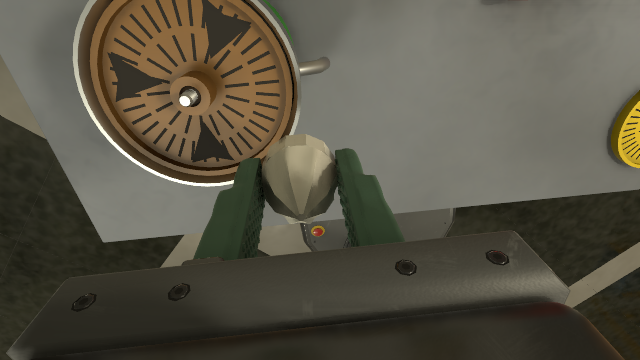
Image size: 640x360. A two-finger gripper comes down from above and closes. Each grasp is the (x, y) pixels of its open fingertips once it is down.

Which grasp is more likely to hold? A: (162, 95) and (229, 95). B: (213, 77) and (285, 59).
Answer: A

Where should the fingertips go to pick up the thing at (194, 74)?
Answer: [[166, 62], [222, 118]]

